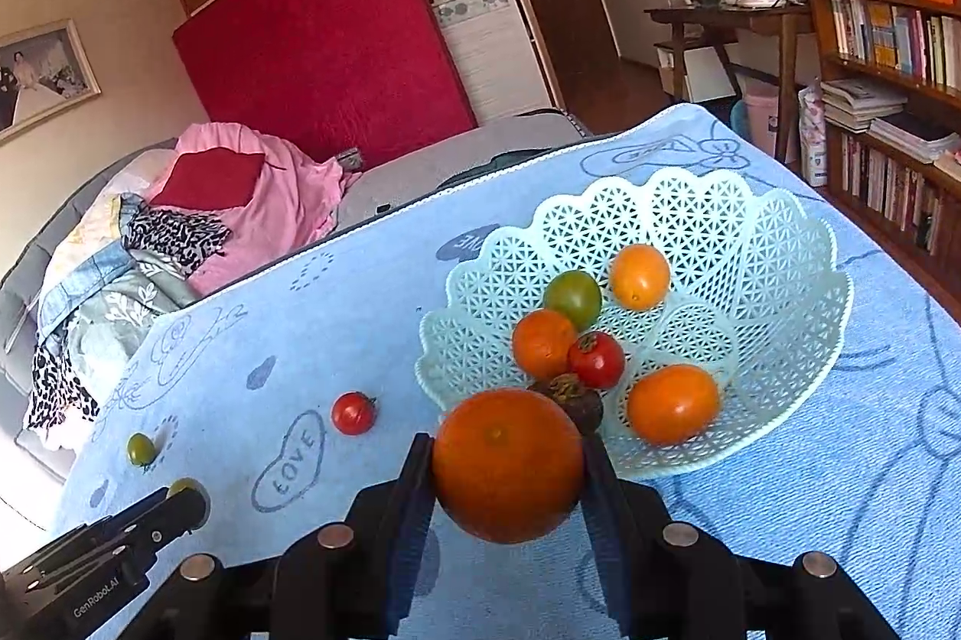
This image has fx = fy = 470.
The orange near (x=506, y=451) less wide than 5cm?

yes

